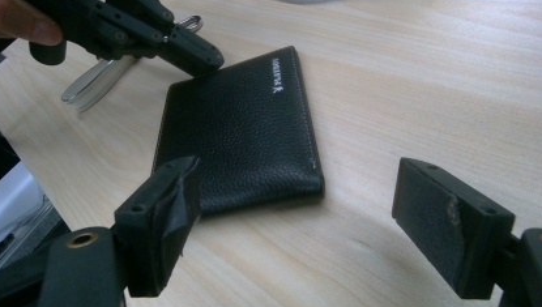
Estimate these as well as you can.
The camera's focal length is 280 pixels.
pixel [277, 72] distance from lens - 18.5 centimeters
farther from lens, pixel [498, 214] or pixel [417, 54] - Pixel [417, 54]
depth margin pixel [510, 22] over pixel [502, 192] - 3.9 centimeters
